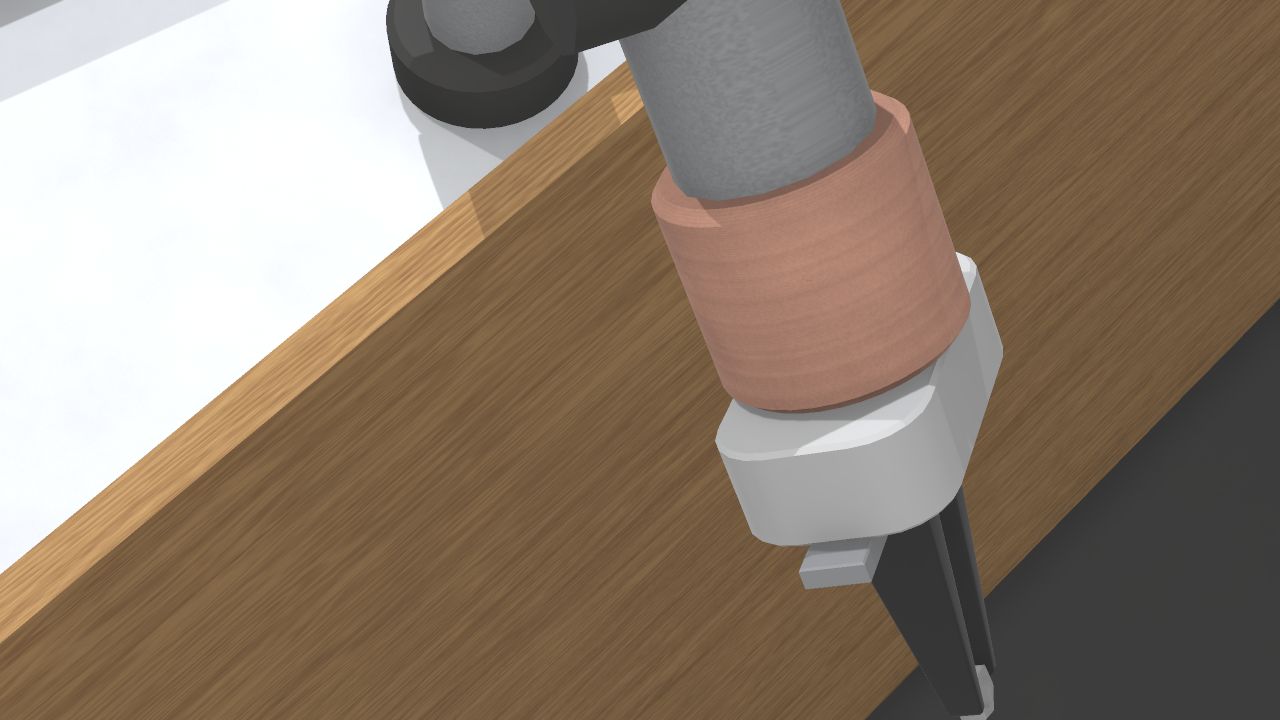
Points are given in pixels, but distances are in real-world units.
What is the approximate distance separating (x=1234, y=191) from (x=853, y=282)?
4.018 feet

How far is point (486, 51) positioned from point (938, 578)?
1.616 ft

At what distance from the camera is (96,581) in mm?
771

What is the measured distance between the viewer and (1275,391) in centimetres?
202.2

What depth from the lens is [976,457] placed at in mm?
1592

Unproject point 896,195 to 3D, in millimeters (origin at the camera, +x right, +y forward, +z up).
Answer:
(58, 511, 37)

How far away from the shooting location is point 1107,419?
72.50 inches

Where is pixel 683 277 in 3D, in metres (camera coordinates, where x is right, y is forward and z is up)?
(0.010, 0.532, 0.019)

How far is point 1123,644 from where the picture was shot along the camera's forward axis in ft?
6.247

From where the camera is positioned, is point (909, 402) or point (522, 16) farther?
point (522, 16)

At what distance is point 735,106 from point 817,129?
2.0 cm

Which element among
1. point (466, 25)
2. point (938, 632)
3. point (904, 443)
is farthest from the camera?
point (466, 25)

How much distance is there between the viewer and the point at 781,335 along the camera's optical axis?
51.8 cm

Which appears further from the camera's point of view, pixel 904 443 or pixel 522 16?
pixel 522 16

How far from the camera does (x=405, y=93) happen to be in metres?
1.022

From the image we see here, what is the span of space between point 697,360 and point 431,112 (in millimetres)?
171

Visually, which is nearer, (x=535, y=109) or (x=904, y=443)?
(x=904, y=443)

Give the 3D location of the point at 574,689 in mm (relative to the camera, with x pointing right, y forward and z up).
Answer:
(-36, 1241, -180)

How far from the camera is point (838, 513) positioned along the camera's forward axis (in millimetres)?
524

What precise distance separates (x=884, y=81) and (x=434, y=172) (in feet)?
0.675

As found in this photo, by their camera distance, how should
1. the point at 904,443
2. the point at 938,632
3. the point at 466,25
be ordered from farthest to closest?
the point at 466,25 → the point at 938,632 → the point at 904,443

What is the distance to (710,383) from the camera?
1.097m

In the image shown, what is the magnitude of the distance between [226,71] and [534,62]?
0.150 metres
